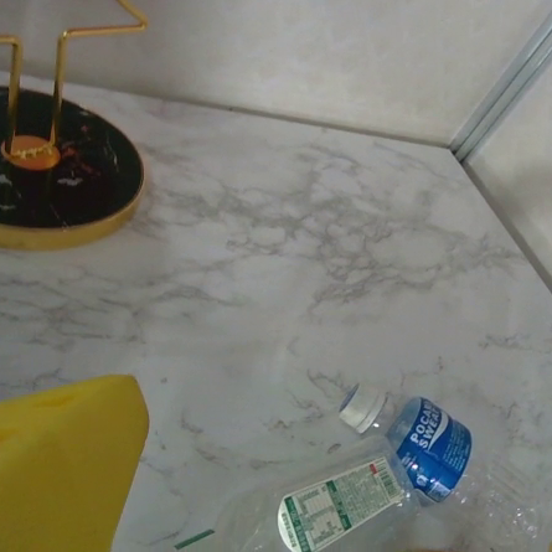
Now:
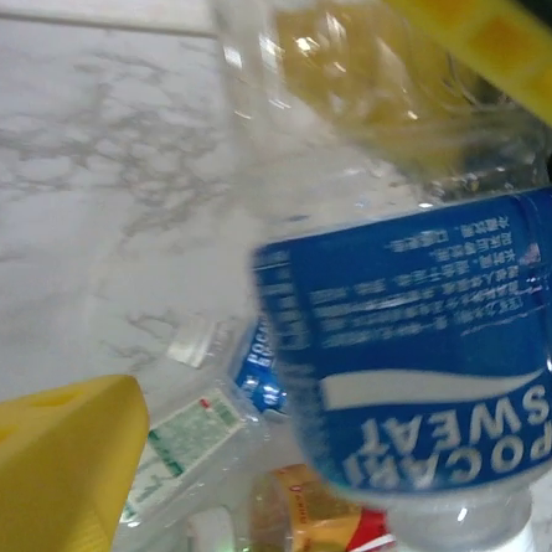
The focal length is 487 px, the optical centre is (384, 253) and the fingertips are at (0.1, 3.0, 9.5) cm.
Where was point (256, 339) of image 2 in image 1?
[419, 420]
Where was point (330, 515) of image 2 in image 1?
out of view
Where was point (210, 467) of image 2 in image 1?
[371, 529]
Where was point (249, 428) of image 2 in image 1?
[403, 502]
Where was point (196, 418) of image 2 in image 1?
[365, 480]
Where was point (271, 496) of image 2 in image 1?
out of view
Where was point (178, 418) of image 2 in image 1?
[351, 476]
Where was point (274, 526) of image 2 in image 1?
out of view
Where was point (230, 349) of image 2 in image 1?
[387, 422]
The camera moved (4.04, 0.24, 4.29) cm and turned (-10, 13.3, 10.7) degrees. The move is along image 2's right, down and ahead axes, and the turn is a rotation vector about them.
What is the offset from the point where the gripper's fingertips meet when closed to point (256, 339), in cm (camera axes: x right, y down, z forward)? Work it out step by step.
Same point in image 1: (419, 420)
Lens distortion: small
Without the rotation = (419, 420) rotated by (10, -13.3, -10.7) degrees = (328, 332)
Parallax in x = 328 − 256 = 72 px
Pixels from centre = 328 − 384 = -56 px
Depth = (focal length × move right − pixels from centre × move ahead) ÷ parallax = (487 × 4.04 − (-56) × 4.29) ÷ 72 = (1967.48 − (-240.24)) ÷ 72 = 2207.72 ÷ 72 = 30.7 cm
Right of the camera = (x − centre x) × depth ÷ focal length = (256 − 384) × 30.7 ÷ 487 = -8.1 cm
Down from the camera = (y − centre y) × depth ÷ focal length = (339 − 253) × 30.7 ÷ 487 = 5.4 cm
Offset = (right, down, depth) − fingertips = (-8.1, 5.4, 30.7) − (0.1, 3.0, 9.5) = (-8.2, 2.4, 21.2) cm
Is that point where the fingertips would close? no
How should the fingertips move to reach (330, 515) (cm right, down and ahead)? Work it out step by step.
Same point in image 1: out of view, so can't triangulate
Depth ≈ 25.9 cm
Right of the camera ≈ -2.9 cm
Down from the camera ≈ 14.1 cm
Offset = (right, down, depth) − fingertips = (-2.9, 14.1, 25.9) − (0.1, 3.0, 9.5) = (-3.0, 11.1, 16.4) cm
Is that point where the fingertips would close? no
